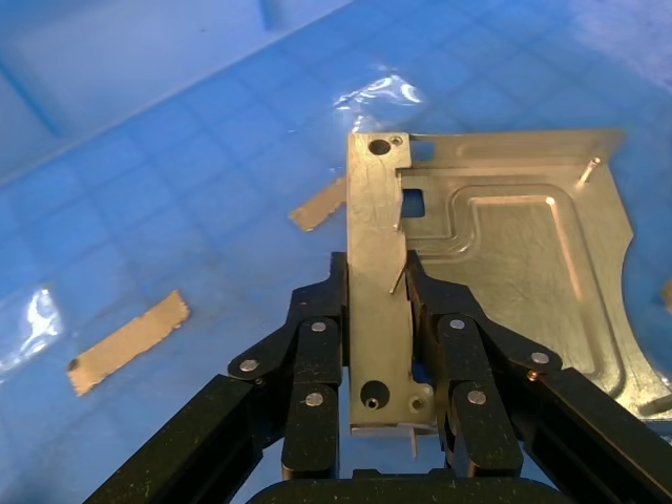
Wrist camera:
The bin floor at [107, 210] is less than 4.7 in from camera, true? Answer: no
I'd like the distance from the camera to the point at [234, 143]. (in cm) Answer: 30.2 cm
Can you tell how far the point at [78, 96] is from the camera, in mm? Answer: 299 mm
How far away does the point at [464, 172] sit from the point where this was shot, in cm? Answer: 25.1 cm
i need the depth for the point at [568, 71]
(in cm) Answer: 31.3 cm
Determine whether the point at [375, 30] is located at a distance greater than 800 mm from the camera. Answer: no
